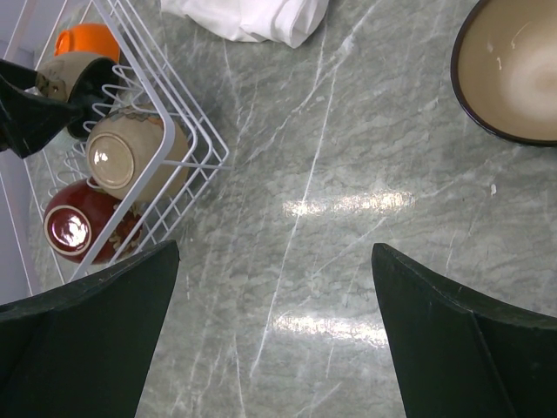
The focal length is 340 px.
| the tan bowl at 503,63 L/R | right |
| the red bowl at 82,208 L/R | left |
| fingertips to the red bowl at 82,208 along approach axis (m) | 0.164 |
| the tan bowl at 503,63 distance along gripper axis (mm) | 145 |
